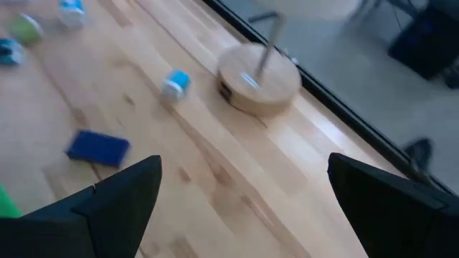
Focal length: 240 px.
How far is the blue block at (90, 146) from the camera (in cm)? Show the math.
Real span ≈ 6.2 cm
Endpoints: (72, 142), (125, 154)
Span in pixels = √((125 − 72)² + (154 − 142)²) = 54 px
Distance = focal length × real span ÷ span in pixels = 240 × 6.2 ÷ 54 = 27.6 cm
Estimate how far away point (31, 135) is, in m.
0.284
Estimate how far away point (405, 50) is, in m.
2.268
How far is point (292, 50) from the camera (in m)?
2.119
